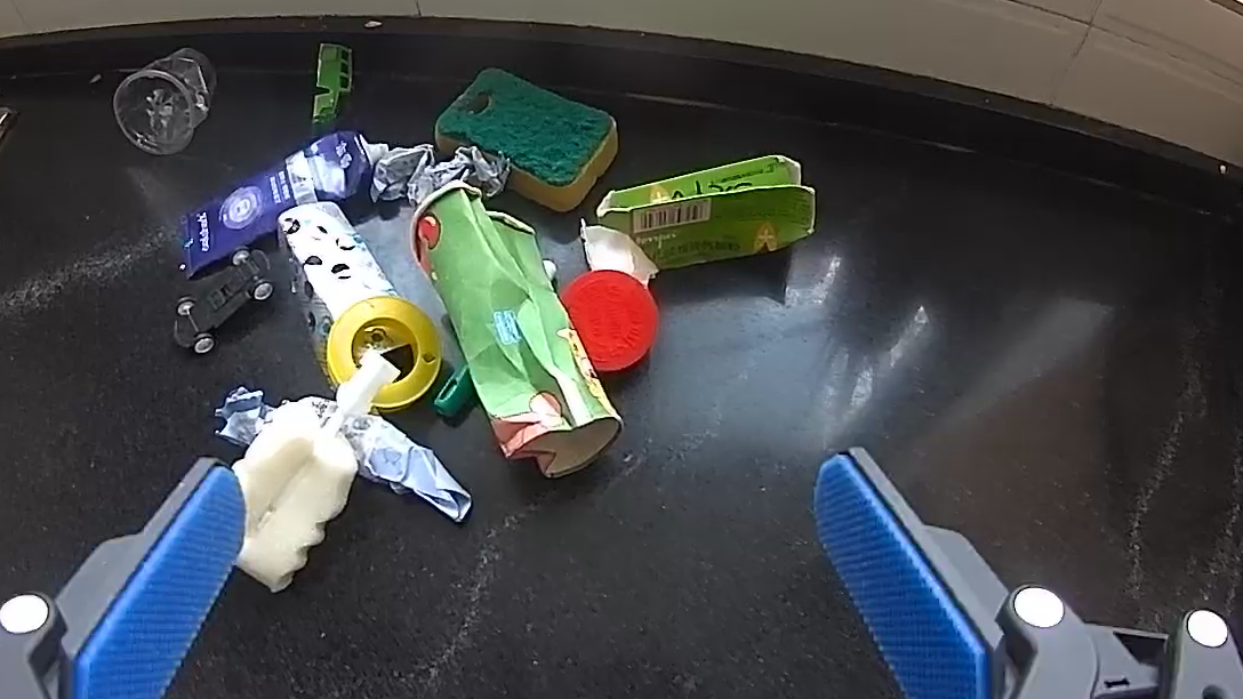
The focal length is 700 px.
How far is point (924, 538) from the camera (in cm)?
8.4
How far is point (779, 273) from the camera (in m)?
0.370
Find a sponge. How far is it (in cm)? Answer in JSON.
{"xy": [556, 146], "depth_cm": 39.3}
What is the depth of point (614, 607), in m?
0.284
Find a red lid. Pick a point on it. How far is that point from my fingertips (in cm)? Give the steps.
Where the fingertips would meet: at (536, 466), depth ≈ 12.9 cm
Red lid: at (614, 311), depth ≈ 33.5 cm
Forward = object depth − fingertip depth = 33.5 − 12.9 = 20.6 cm
Right of the fingertips ≈ 3.9 cm
Down from the fingertips ≈ -1.8 cm
Total distance = √(forward² + right² + down²) = √(20.6² + 3.9² + (-1.8)²) = 21.0 cm
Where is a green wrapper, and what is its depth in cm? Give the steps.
Location: (537, 384)
Opposite edges: (446, 187), (576, 468)
Apparent span = √((576 − 446)² + (468 − 187)²) = 310 px
Real span ≈ 14.0 cm
Depth = focal length × real span ÷ apparent span = 700 × 14.0 ÷ 310 = 31.6 cm
